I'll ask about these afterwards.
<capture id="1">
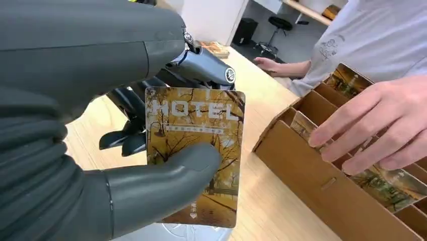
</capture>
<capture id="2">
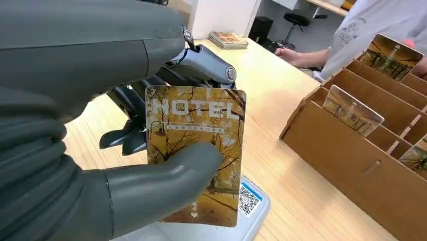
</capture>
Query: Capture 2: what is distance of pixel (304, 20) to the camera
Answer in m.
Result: 1.892
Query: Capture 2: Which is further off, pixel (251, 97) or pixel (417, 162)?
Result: pixel (251, 97)
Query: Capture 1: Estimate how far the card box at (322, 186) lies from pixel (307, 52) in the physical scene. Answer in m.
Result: 2.043
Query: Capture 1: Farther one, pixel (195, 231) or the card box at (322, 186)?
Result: card box at (322, 186)
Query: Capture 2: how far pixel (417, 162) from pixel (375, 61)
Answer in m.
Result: 0.125
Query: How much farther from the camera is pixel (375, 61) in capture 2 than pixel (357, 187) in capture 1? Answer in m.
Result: 0.040
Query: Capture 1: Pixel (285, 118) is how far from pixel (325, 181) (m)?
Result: 0.087
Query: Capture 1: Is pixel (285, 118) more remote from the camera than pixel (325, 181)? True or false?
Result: true
